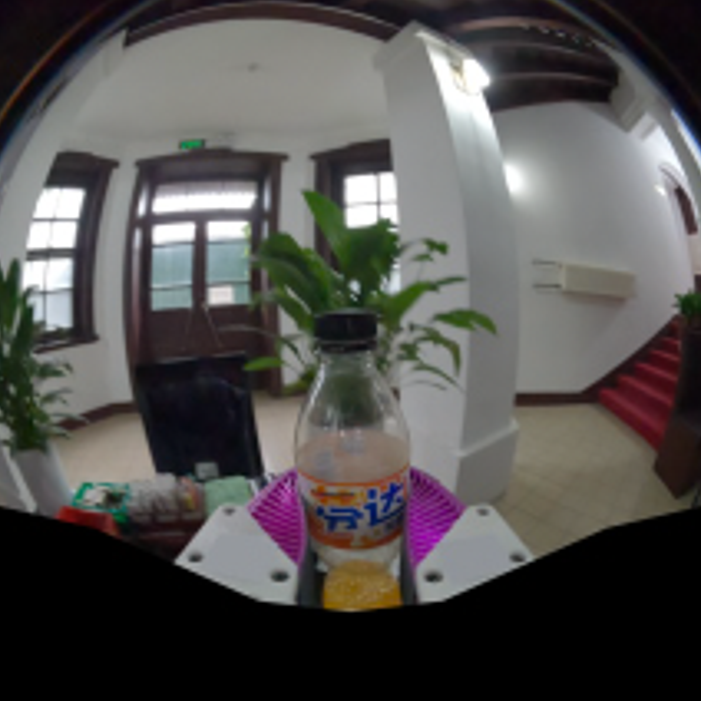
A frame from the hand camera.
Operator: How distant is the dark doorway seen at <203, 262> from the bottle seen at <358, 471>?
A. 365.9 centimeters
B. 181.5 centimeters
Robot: A. 365.9 centimeters
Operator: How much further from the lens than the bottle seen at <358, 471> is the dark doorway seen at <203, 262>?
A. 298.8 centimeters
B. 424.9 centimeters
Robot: A. 298.8 centimeters
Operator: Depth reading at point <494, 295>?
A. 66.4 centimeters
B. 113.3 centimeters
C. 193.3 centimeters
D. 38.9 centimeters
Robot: B. 113.3 centimeters
